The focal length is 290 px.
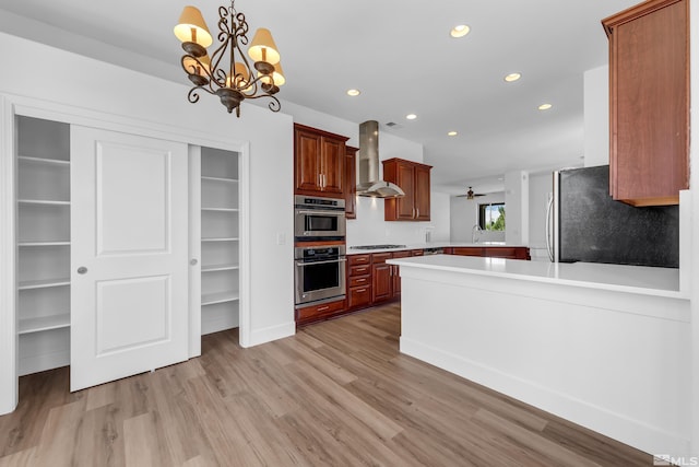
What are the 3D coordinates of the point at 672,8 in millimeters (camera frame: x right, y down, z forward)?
(1676, -1168, 1500)

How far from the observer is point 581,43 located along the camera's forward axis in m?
2.64

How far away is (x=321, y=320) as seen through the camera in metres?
3.75

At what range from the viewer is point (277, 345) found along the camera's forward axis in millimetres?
3023

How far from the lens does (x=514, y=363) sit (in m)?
2.02

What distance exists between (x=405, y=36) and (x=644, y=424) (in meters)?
3.11

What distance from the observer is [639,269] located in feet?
6.57

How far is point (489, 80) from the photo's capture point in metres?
3.29

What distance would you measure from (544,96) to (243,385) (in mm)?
4682

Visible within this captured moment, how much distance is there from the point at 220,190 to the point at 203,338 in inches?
66.6

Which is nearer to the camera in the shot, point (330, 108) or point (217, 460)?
point (217, 460)

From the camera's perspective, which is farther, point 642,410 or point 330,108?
point 330,108

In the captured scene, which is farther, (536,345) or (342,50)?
(342,50)

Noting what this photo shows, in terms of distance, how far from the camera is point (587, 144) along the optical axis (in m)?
3.09

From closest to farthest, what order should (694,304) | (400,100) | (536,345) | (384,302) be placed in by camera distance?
(694,304) → (536,345) → (400,100) → (384,302)

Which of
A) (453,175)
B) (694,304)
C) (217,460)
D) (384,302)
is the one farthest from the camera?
(453,175)

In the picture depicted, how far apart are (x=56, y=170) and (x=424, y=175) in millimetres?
5098

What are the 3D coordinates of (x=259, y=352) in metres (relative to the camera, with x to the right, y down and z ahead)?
(-0.88, 1.17, 2.83)

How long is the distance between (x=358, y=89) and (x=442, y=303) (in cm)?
267

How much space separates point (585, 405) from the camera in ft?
5.61

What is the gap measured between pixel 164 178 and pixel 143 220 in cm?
40

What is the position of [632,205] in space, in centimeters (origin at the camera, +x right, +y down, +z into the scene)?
(213, -21, 218)

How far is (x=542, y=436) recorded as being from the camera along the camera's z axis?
1624 mm
